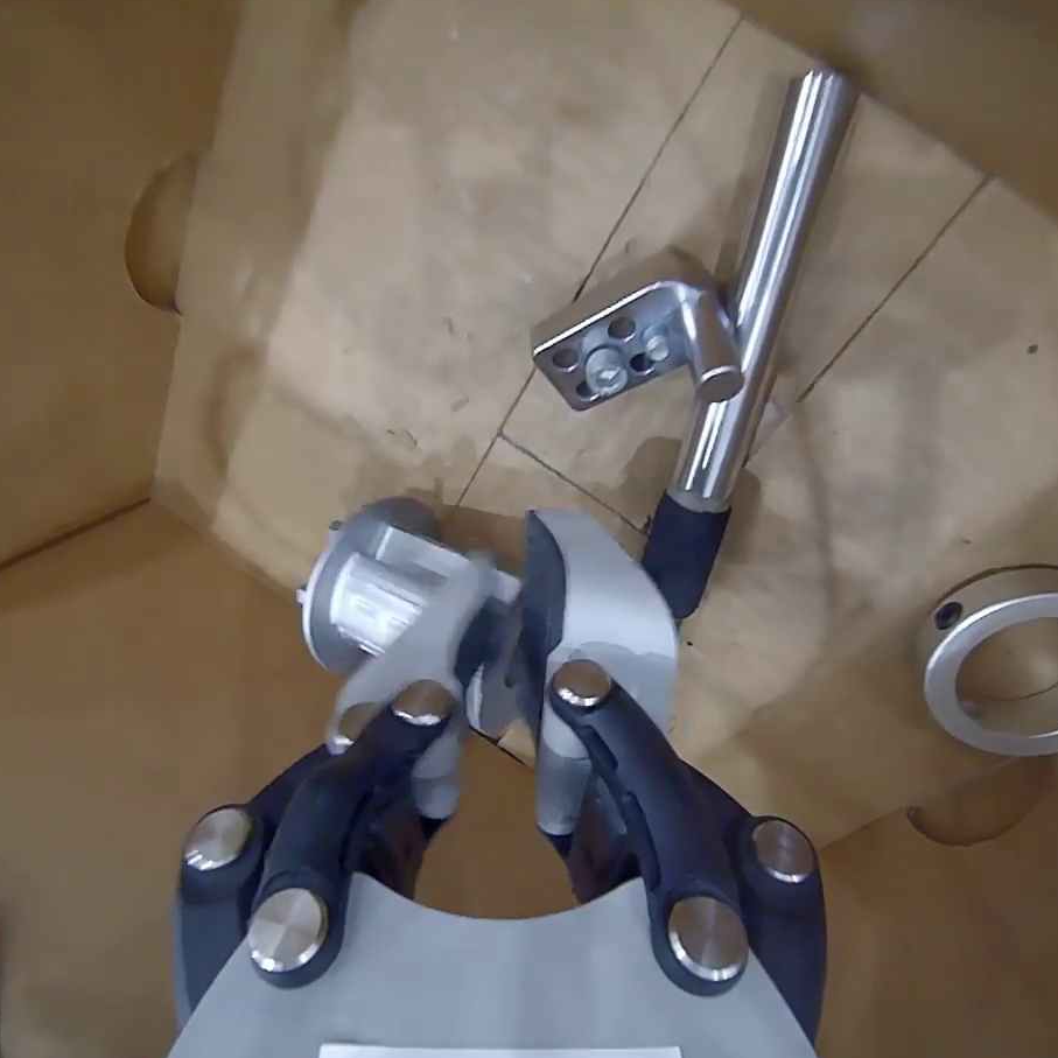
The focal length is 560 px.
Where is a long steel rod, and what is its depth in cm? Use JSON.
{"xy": [819, 102], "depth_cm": 10.0}
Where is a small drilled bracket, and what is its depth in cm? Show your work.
Pixel: (643, 324)
Opposite edges: (545, 374), (717, 295)
Span in the image = sqrt((717 - 545)**2 + (374 - 295)**2) = 189 px
True span ~ 4.3 cm
Distance = focal length * true span / span in the image = 560 * 4.3 / 189 = 12.7 cm
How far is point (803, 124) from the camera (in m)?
0.103
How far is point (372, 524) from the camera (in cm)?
16.6
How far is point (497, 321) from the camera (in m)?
0.153
